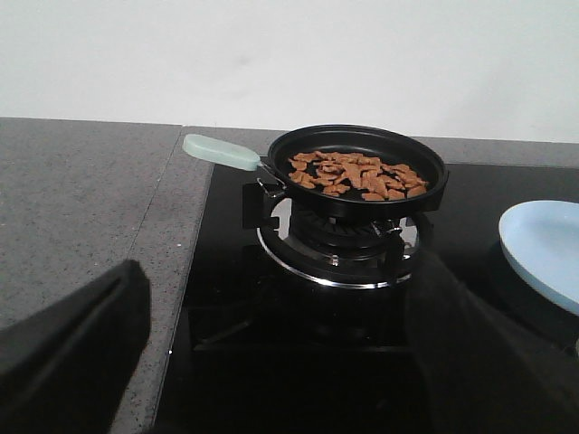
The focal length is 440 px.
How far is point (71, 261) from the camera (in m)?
0.402
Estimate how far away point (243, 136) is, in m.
0.664
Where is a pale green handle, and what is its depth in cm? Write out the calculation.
Position in the image: (200, 146)
Endpoints: (184, 142), (260, 162)
Apparent size = sqrt((260 - 184)^2 + (162 - 142)^2) = 79 px
True size: about 6.4 cm
Depth = focal length * true size / apparent size = 440 * 6.4 / 79 = 35.6 cm
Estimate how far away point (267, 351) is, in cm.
32.8
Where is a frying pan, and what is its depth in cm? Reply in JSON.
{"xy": [394, 148], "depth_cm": 46.8}
